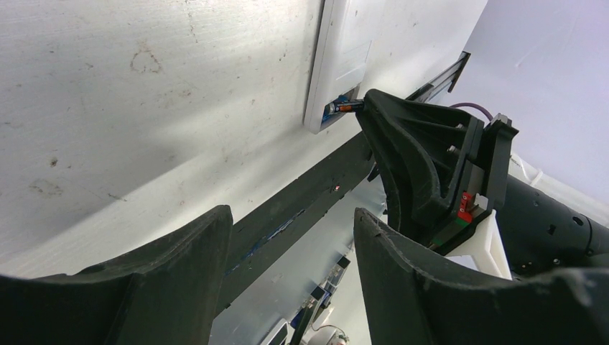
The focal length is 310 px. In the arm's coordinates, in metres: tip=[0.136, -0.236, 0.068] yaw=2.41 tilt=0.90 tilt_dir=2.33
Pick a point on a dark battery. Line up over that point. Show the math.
Dark battery: pixel (346, 107)
Going straight down, the gripper lands at: (206, 149)
Gap right in the picture ≈ 0.113 m
Gap up in the picture ≈ -0.036 m, after correcting for the viewing angle (in raw pixels, the point is above the landing spot)
Picture right, in the arm's axes = (cos(yaw), sin(yaw)) = (cos(2.41), sin(2.41)) = (-0.744, 0.668)
Picture up, in the arm's axes = (-sin(yaw), cos(yaw)) = (-0.668, -0.744)
Move = gap right · picture right + gap up · picture up = 0.113 · (-0.744, 0.668) + (-0.036) · (-0.668, -0.744) = (-0.060, 0.102) m
Target = tip + move = (0.136, -0.236) + (-0.060, 0.102) = (0.076, -0.134) m
Length of the move = √((-0.060)² + 0.102²) = 0.118 m
Lined up to begin with (within 0.02 m)? 0.118 ≥ 0.02, so no
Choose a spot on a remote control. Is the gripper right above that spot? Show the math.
Remote control: pixel (345, 50)
Going straight down, the gripper lands at: (206, 149)
Gap right in the picture ≈ 0.102 m
Gap up in the picture ≈ 0.018 m
Picture right, in the arm's axes = (cos(yaw), sin(yaw)) = (cos(2.41), sin(2.41)) = (-0.744, 0.668)
Picture up, in the arm's axes = (-sin(yaw), cos(yaw)) = (-0.668, -0.744)
Move = gap right · picture right + gap up · picture up = 0.102 · (-0.744, 0.668) + 0.018 · (-0.668, -0.744) = (-0.088, 0.055) m
Target = tip + move = (0.136, -0.236) + (-0.088, 0.055) = (0.048, -0.181) m
Length of the move = √((-0.088)² + 0.055²) = 0.104 m
Lined up (within 0.02 m)? 0.104 ≥ 0.02, so no
